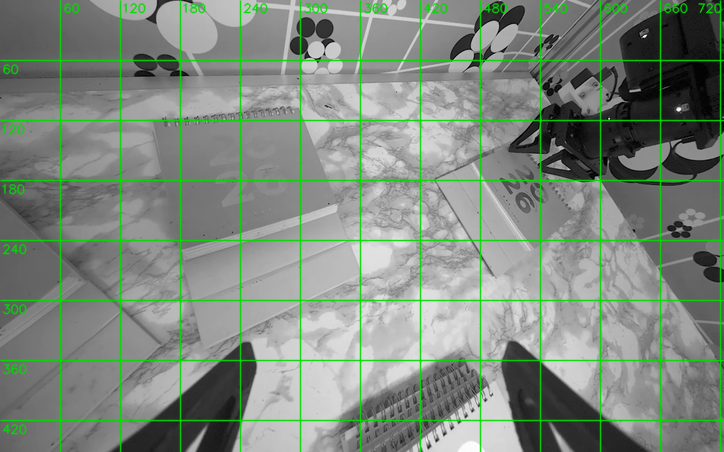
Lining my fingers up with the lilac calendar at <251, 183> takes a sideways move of 5.1 in left.
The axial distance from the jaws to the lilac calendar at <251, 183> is 7.4 in.
